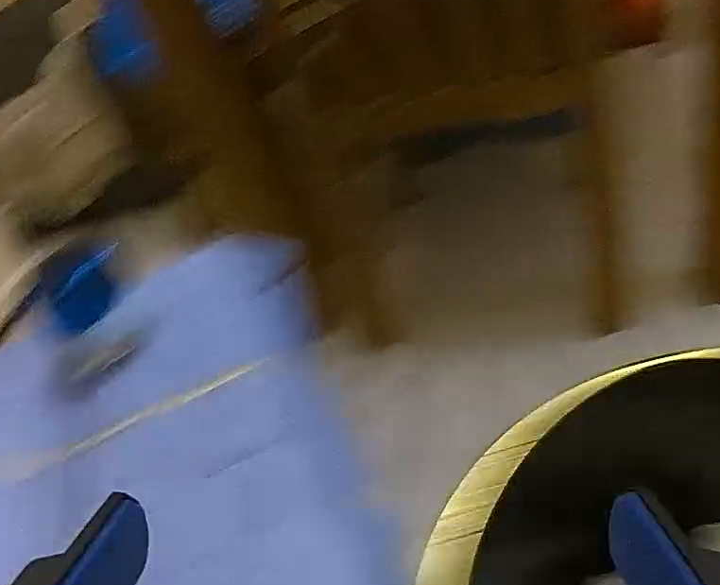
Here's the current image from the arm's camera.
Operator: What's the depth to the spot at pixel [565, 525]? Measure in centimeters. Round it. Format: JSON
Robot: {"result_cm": 28}
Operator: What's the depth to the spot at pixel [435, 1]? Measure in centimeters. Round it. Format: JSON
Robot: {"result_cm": 56}
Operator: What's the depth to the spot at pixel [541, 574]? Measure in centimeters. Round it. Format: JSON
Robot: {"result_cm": 29}
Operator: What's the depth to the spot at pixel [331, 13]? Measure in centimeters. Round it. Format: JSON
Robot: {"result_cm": 61}
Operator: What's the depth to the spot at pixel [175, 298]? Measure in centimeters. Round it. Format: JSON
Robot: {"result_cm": 35}
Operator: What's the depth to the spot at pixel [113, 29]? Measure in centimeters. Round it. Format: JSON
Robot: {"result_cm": 106}
